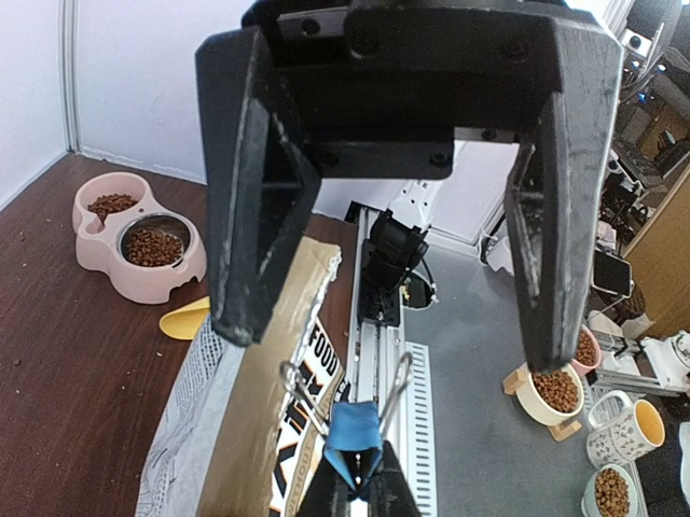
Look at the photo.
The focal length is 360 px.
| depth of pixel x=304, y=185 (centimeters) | 11.6 |
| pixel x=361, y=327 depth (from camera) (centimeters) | 55.0 |
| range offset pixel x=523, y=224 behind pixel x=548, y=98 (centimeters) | 2.4 |
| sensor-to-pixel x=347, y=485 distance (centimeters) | 7.3 |
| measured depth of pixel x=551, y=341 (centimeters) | 6.2 |
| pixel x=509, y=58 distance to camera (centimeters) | 7.7 |
